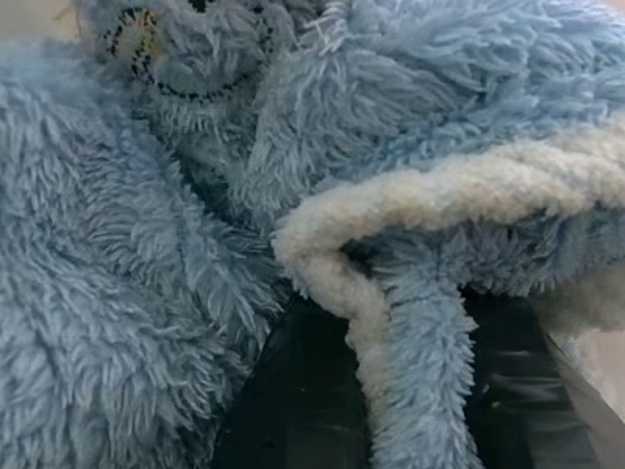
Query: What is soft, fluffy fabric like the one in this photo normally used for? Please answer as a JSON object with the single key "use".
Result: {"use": "keeping someone warm and cosy"}
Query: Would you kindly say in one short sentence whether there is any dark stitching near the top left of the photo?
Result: Yes, there is dark stitching near the top left.
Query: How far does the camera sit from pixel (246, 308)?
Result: Approximately 7.5 cm.
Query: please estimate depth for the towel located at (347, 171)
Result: Approximately 6.9 cm.
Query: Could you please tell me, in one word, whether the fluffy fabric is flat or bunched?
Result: Bunched
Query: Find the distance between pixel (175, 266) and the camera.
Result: Approximately 7.5 cm.
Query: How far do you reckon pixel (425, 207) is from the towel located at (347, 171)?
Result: Approximately 1.1 cm.
